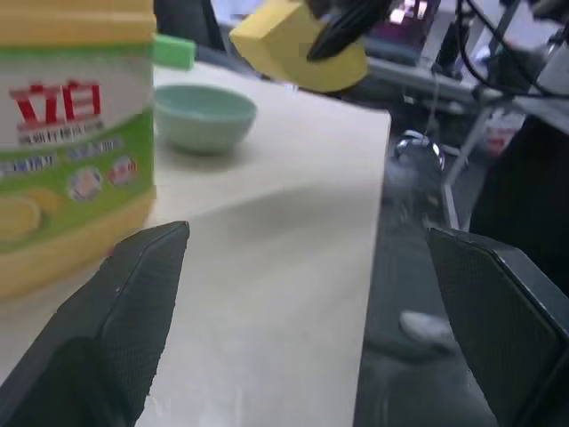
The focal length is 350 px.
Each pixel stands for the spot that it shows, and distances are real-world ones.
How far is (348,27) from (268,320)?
0.22m

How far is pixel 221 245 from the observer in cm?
28.4

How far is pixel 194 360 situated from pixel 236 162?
254mm

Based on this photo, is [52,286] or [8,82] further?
[52,286]

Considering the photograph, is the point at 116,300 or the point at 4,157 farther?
the point at 4,157

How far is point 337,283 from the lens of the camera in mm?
270

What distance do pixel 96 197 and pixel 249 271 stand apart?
0.12 meters

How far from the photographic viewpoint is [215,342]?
0.686 ft

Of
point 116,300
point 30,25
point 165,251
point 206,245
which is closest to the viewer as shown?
point 116,300

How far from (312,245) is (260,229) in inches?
1.89

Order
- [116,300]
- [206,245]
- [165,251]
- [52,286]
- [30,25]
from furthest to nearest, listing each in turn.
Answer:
[206,245]
[52,286]
[30,25]
[165,251]
[116,300]

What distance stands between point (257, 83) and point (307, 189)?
1.380 feet

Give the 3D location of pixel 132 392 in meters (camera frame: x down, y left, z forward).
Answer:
(0.033, 0.028, 0.064)

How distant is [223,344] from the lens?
20.8 centimetres

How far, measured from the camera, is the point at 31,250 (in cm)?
18.3

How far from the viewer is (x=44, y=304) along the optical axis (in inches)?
8.08

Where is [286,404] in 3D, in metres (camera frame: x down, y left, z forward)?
(0.102, -0.002, 0.185)

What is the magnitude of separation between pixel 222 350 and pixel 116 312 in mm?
159

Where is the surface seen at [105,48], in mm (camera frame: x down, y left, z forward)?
(-80, 85, 165)

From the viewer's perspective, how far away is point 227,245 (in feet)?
0.93

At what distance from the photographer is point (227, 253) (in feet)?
0.91

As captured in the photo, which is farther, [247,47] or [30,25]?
[247,47]

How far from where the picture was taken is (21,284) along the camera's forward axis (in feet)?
0.64
